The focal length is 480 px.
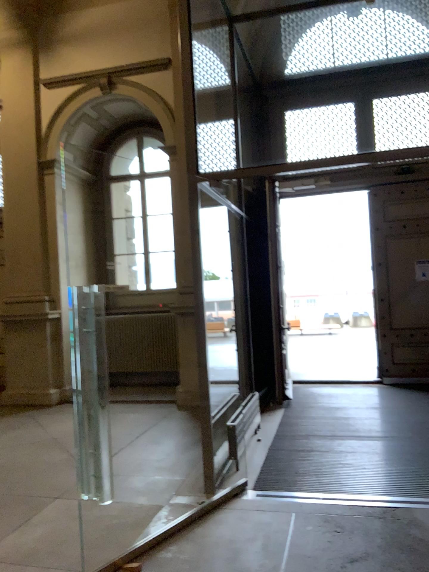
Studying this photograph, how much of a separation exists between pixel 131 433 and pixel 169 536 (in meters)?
2.11

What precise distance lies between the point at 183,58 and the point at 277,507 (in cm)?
324

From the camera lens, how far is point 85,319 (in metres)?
2.61

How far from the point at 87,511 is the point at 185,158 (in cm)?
258

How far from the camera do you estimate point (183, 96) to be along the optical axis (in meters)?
3.56

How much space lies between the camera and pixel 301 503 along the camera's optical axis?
3.20 meters

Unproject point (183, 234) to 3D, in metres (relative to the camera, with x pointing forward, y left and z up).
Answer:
(3.58, 0.24, 0.37)

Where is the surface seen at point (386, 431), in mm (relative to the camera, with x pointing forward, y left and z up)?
(4605, -1643, -1410)

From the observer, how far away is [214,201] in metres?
3.71

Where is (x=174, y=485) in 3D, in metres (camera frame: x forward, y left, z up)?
(3.63, 0.31, -1.52)

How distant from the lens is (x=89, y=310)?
2604 mm

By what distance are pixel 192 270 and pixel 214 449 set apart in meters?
1.72

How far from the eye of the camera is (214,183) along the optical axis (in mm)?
3613

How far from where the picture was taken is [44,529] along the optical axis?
305 cm

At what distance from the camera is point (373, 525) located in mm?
2869

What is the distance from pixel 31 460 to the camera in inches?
170

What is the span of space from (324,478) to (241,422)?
1395 millimetres
